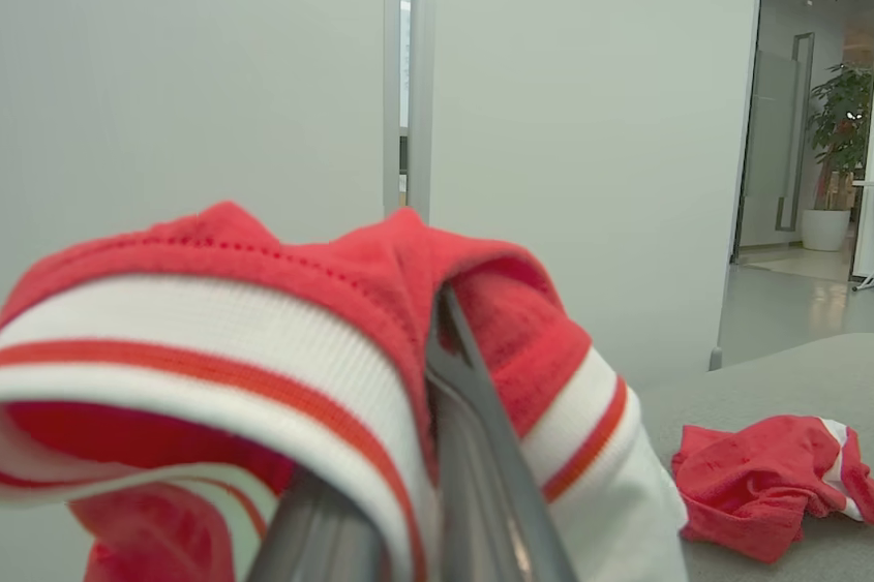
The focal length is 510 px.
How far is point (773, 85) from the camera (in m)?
3.977
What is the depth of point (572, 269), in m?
1.021
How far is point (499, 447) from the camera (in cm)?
6.3
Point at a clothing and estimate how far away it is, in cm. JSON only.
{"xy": [770, 472], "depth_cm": 41.1}
